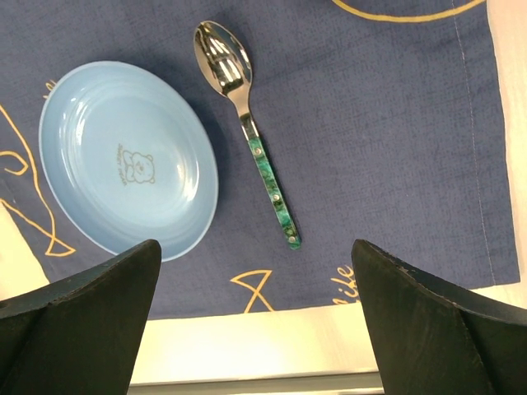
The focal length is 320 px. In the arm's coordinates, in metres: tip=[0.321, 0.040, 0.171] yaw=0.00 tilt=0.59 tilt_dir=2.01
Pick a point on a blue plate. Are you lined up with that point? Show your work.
Blue plate: pixel (127, 155)
Where the gripper would land: (303, 167)
Offset right in the picture ≈ -0.182 m
Offset up in the picture ≈ -0.002 m
Picture right, in the arm's axes = (cos(yaw), sin(yaw)) = (cos(0.00), sin(0.00)) = (1.000, 0.000)
Picture up, in the arm's axes = (-sin(yaw), cos(yaw)) = (0.000, 1.000)
Move = offset right × picture right + offset up × picture up = -0.182 × (1.000, 0.000) + (-0.002) × (0.000, 1.000) = (-0.182, -0.002) m
Target = tip + move = (0.321, 0.040) + (-0.182, -0.002) = (0.139, 0.038) m
Distance to move = √((-0.182)² + (-0.002)²) = 0.182 m
Lined up (within 0.02 m)? 0.182 ≥ 0.02, so no
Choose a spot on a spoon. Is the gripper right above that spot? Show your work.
Spoon: pixel (222, 58)
Where the gripper would land: (303, 167)
Offset right in the picture ≈ -0.065 m
Offset up in the picture ≈ 0.088 m
Picture right, in the arm's axes = (cos(yaw), sin(yaw)) = (cos(0.00), sin(0.00)) = (1.000, 0.000)
Picture up, in the arm's axes = (-sin(yaw), cos(yaw)) = (0.000, 1.000)
Move = offset right × picture right + offset up × picture up = -0.065 × (1.000, 0.000) + 0.088 × (0.000, 1.000) = (-0.065, 0.088) m
Target = tip + move = (0.321, 0.040) + (-0.065, 0.088) = (0.256, 0.128) m
Distance to move = √((-0.065)² + 0.088²) = 0.109 m
Lined up (within 0.02 m)? 0.109 ≥ 0.02, so no
